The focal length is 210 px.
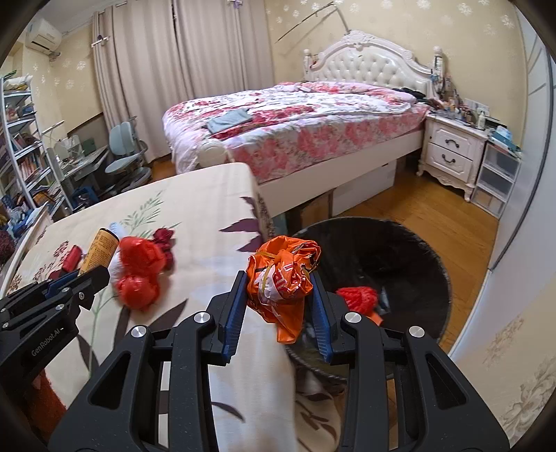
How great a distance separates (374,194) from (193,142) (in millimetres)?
1173

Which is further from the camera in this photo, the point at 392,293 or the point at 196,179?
the point at 196,179

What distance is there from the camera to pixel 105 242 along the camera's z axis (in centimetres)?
13.6

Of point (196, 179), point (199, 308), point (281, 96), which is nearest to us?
point (199, 308)

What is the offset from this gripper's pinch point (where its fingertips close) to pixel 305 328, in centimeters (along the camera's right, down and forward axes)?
(3.8, 11.5, 15.5)

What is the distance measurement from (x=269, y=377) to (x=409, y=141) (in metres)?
1.632

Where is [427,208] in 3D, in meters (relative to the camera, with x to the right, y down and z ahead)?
(1.008, -0.105, 1.199)

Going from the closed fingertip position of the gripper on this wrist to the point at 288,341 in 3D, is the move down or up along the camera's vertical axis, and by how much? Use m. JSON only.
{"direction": "down", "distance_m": 0.025}

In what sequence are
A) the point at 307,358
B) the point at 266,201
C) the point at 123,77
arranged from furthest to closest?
the point at 123,77 → the point at 266,201 → the point at 307,358

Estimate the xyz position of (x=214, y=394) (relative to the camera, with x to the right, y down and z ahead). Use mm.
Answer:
(-50, 131, 121)

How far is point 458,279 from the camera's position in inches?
30.17

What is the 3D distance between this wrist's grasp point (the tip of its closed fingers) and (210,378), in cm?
10.2

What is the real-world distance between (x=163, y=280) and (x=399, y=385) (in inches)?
9.21

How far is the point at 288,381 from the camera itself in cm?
13.7

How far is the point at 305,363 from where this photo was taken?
0.190 m

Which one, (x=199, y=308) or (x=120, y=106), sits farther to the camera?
(x=120, y=106)

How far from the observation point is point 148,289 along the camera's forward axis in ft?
0.575

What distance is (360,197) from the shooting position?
1.284 meters

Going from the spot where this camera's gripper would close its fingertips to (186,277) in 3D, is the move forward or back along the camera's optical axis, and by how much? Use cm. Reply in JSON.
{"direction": "forward", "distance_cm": 8.3}

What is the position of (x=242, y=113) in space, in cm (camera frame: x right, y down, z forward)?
(-13.9, -41.9, 73.1)

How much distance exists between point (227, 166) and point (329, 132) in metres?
0.585

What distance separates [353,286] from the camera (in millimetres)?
365

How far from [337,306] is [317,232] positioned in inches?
10.77

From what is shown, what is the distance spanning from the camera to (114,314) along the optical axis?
17.2 cm

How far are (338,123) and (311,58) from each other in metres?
2.328

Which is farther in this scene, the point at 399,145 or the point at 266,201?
the point at 399,145

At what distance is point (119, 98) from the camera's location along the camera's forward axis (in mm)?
1766
